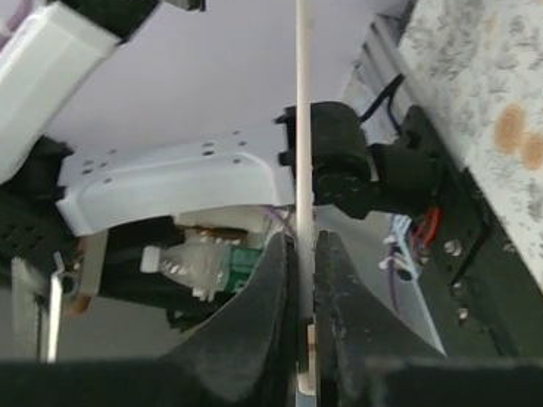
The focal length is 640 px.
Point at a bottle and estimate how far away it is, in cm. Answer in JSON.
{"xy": [208, 266], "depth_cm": 85.7}
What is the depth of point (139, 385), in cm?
3.3
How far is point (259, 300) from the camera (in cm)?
9.8
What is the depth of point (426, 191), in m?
0.568
